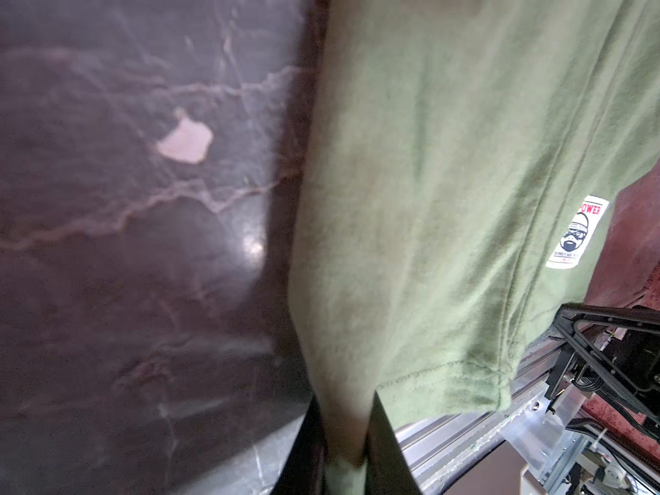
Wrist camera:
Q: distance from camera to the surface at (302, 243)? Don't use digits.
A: Seven centimetres.
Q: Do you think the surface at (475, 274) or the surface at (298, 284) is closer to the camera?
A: The surface at (298, 284).
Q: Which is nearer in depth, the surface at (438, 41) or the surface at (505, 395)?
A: The surface at (438, 41).
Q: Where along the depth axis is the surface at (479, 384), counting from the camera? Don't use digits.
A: Thirteen centimetres.
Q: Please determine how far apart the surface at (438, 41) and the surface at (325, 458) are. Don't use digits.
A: Ten centimetres.
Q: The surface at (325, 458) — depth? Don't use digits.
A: Eight centimetres.
